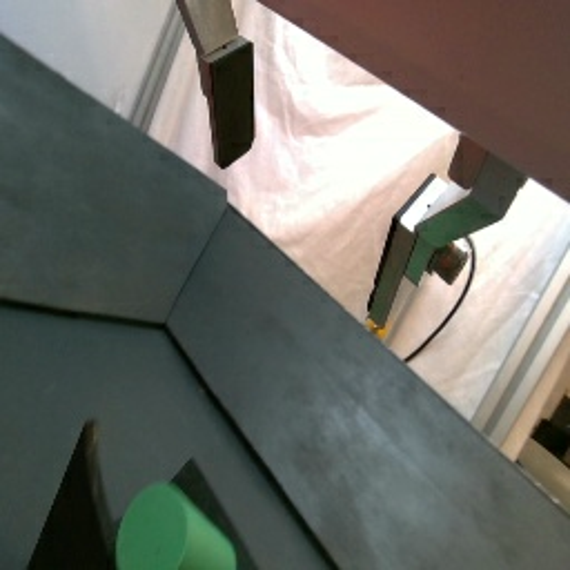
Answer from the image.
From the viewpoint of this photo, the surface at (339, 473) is 372 millimetres away.
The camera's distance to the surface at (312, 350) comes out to 459 millimetres.
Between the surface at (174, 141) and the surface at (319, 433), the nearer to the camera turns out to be the surface at (319, 433).
